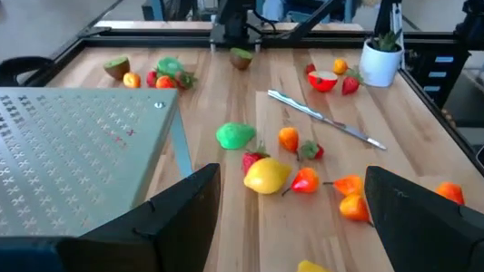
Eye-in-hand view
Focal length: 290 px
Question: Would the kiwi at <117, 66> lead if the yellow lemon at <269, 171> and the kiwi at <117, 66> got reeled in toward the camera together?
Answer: no

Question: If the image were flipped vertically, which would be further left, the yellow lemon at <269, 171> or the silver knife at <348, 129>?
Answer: the yellow lemon

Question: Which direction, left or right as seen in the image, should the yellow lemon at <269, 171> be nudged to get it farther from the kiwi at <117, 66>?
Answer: right

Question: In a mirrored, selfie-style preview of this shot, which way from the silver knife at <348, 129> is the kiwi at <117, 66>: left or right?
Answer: right

